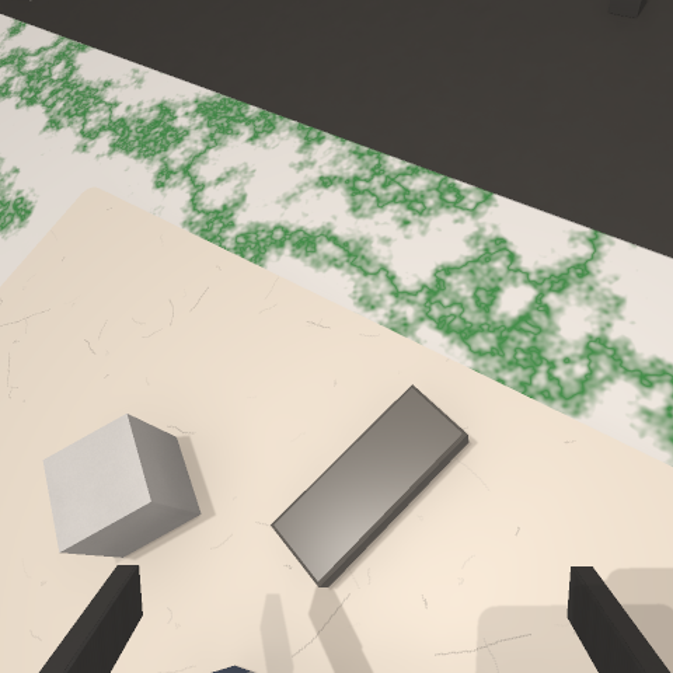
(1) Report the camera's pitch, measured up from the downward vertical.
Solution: 29°
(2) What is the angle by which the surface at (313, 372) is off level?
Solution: 0°
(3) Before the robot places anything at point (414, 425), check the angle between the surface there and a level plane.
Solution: 0°
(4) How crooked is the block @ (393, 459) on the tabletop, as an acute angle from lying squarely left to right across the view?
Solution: 42°
